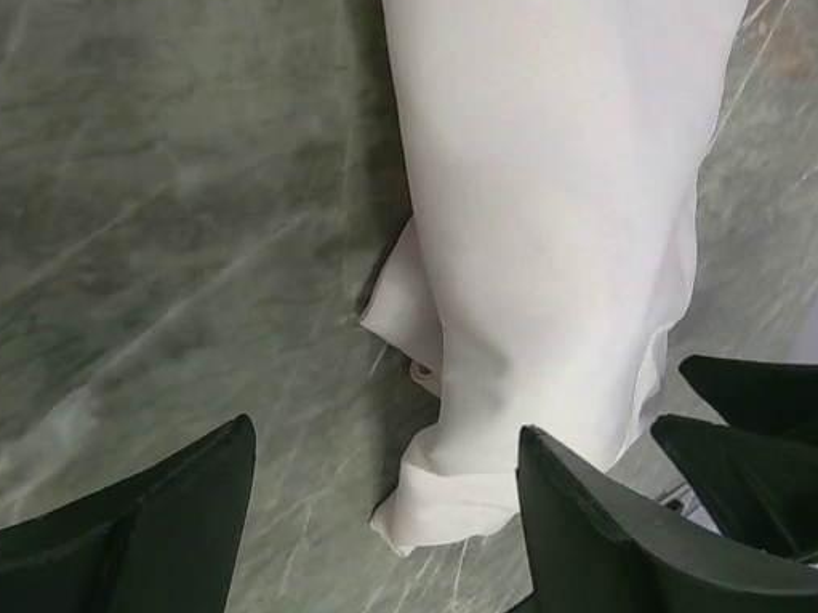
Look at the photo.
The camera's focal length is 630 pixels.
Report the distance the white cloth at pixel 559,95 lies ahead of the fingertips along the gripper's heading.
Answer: roughly 2.4 in
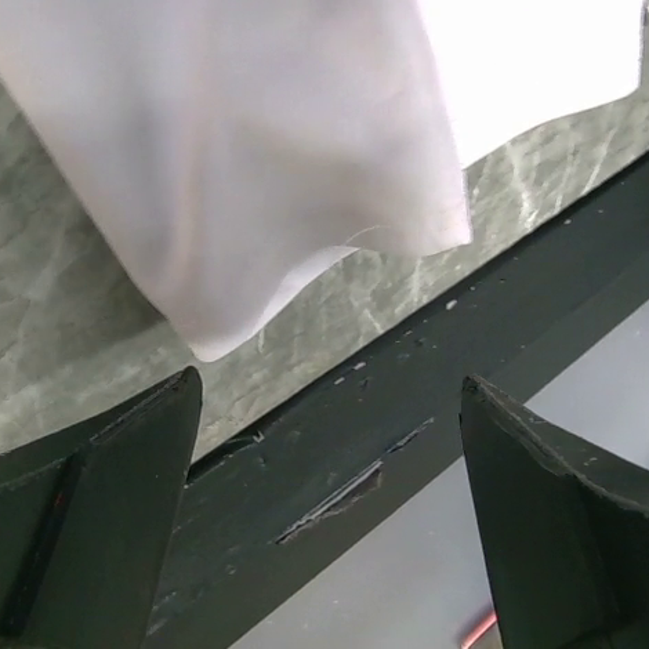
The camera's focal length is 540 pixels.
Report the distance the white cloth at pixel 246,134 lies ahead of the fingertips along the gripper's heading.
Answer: roughly 1.9 in
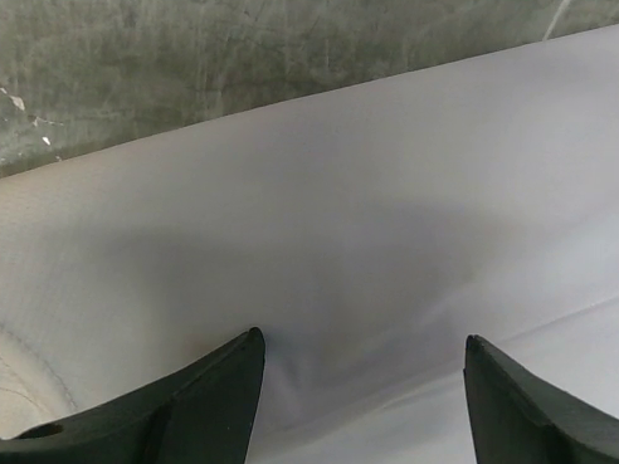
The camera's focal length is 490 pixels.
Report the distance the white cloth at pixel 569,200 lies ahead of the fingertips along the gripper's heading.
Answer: roughly 2.0 in
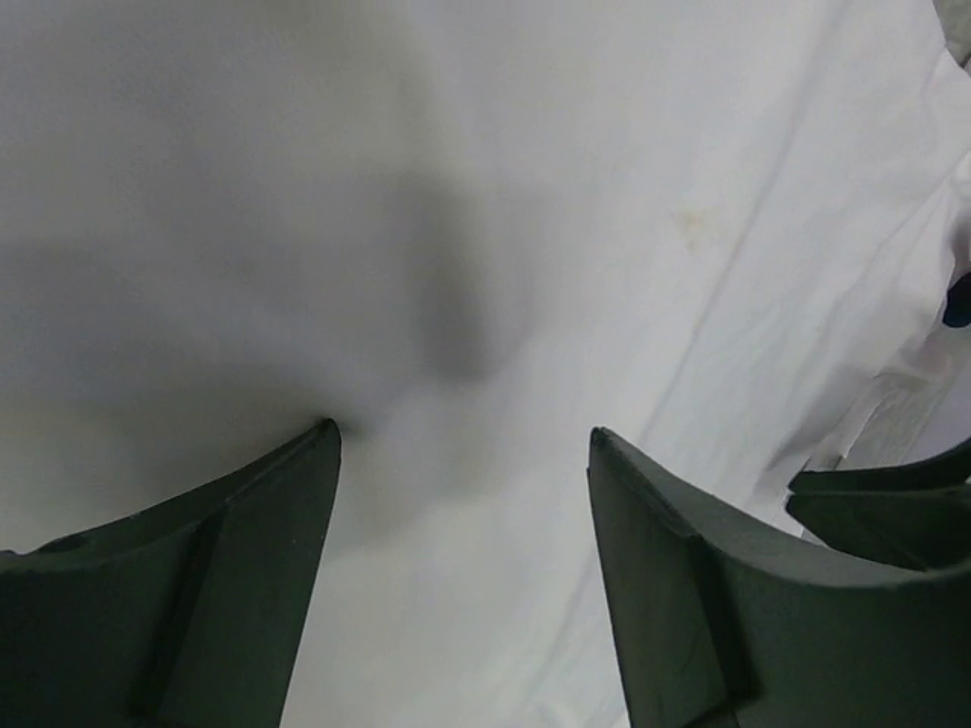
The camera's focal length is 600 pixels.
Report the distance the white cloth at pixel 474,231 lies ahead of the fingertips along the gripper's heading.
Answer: roughly 1.6 in
